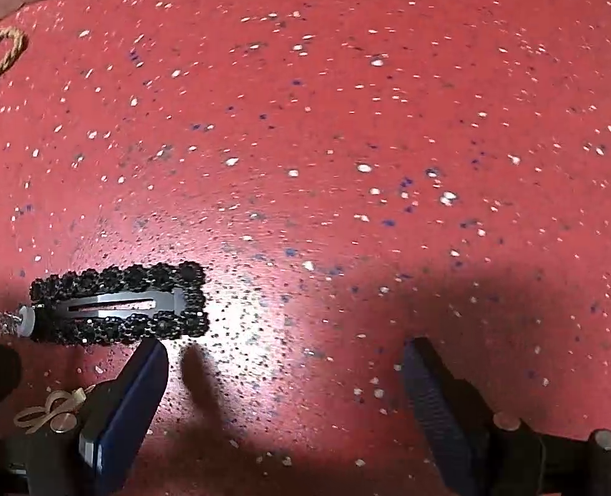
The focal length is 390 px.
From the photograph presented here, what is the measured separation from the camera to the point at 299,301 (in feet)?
0.43

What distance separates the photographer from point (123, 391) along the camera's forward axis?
3.23 inches

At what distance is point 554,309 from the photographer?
0.410 feet

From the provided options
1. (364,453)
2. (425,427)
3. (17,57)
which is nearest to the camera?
(425,427)

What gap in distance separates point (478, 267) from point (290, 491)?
0.10 m

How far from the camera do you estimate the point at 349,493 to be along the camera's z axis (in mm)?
114

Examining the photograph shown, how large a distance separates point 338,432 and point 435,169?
0.338 ft

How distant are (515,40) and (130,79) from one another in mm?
199

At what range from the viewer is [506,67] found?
0.15 meters

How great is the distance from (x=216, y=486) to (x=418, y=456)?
7.3cm

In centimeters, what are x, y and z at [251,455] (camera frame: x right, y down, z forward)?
(-1.8, 7.2, 12.0)

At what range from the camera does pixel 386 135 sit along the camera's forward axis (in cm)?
14.7

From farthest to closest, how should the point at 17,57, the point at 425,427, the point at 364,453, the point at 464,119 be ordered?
the point at 17,57 > the point at 464,119 > the point at 364,453 > the point at 425,427

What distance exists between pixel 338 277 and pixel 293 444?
6.1cm

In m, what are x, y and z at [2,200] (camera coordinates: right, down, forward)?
(-0.157, -0.025, 0.153)

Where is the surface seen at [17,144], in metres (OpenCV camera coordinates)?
(-0.156, -0.057, 0.161)

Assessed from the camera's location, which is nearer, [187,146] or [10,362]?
[10,362]

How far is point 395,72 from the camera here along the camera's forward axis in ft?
0.51

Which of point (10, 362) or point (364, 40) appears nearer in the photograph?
point (10, 362)

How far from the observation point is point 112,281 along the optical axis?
134 millimetres

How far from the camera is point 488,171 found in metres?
0.14

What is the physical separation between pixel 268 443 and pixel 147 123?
0.14 m

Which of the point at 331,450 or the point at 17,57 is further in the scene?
the point at 17,57
